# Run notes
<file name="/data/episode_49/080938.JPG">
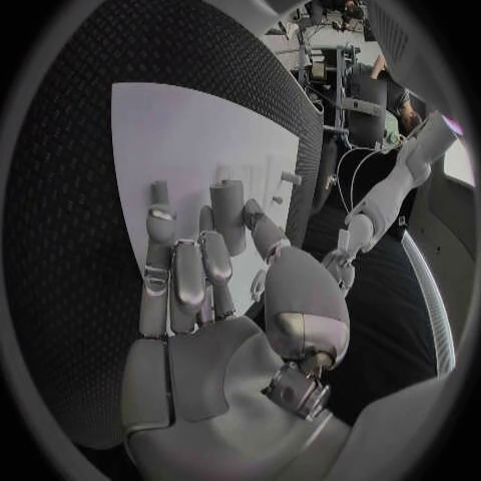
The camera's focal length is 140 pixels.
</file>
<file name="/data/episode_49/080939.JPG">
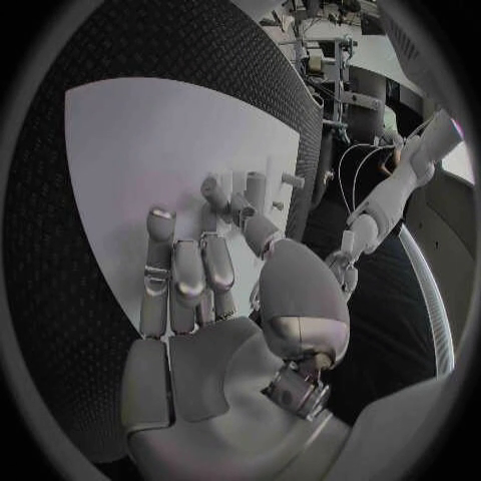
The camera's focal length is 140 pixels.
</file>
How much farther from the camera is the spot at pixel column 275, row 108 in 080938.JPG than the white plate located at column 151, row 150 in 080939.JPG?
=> 12.2 centimetres
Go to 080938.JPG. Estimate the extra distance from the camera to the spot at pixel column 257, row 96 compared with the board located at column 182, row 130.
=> 5.5 centimetres
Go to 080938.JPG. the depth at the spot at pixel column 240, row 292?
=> 30.4 centimetres
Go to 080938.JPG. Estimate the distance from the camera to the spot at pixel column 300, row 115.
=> 28.6 centimetres
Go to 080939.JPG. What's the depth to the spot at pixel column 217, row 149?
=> 12.3 centimetres
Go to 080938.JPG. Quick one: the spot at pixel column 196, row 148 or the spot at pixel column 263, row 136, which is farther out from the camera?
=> the spot at pixel column 263, row 136
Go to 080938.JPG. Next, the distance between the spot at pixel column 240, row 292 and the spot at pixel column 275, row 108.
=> 32.0 centimetres
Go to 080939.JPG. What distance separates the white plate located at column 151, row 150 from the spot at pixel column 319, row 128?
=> 64.3 centimetres
